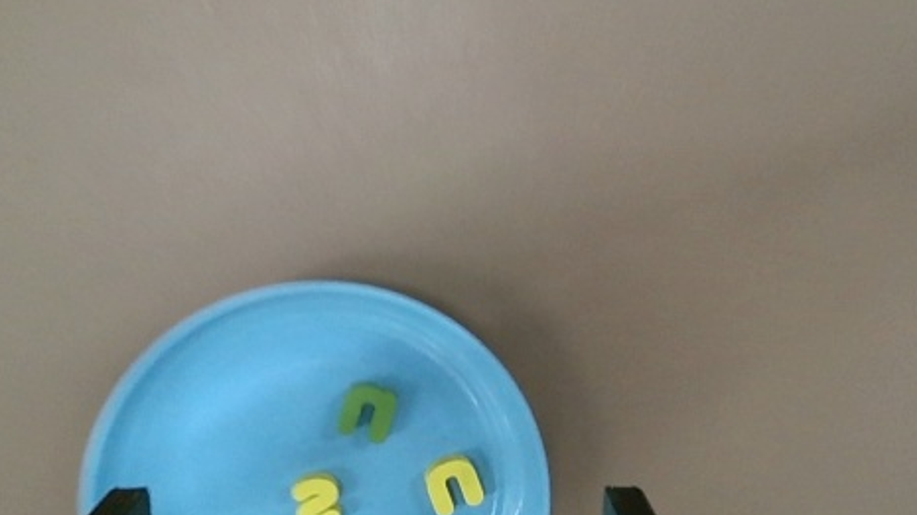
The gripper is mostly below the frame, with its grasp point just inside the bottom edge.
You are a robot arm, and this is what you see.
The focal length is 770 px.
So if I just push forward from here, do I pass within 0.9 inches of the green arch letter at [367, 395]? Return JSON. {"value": false}
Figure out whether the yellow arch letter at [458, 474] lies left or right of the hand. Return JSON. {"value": "right"}
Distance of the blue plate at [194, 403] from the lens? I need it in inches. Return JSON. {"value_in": 13.2}
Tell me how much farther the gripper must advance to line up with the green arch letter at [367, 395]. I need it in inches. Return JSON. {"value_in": 6.8}
